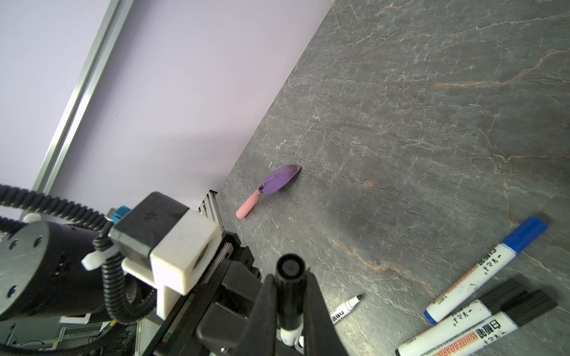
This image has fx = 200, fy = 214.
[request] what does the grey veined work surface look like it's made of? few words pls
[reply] Stone or a stone-look laminate
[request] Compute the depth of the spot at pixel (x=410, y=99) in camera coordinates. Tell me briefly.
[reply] Depth: 32 cm.
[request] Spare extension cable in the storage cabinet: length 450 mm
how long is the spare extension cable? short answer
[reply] 450 mm
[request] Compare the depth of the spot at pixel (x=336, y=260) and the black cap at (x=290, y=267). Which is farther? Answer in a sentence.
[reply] The spot at pixel (x=336, y=260) is more distant.
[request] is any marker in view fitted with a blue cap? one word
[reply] Yes
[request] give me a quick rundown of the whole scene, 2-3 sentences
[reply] A wrist-mounted camera looks past black gripper hardware and ribbed cabling onto a dark grey veined surface. Several white-bodied markers lie toward the lower right, and a purple tool with a pink handle rests farther back. A pale wall and a metal rail fill the upper left.
